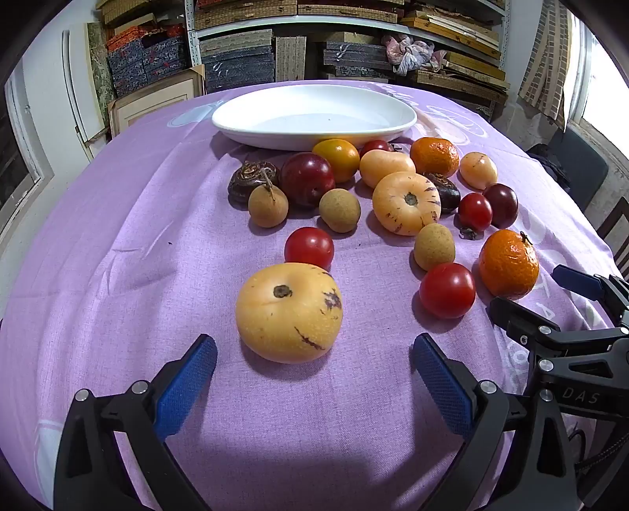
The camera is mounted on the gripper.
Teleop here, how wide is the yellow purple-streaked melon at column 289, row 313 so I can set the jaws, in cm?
A gripper closing on the yellow purple-streaked melon at column 289, row 313 needs an opening of about 4 cm.
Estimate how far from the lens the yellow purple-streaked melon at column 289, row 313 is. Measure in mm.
The estimated depth of the yellow purple-streaked melon at column 289, row 313 from the camera is 85 mm.
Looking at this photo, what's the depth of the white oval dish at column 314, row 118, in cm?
The white oval dish at column 314, row 118 sits 28 cm from the camera.
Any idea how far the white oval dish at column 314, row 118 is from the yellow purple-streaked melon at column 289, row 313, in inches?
The actual distance between the white oval dish at column 314, row 118 and the yellow purple-streaked melon at column 289, row 313 is close to 12 in.
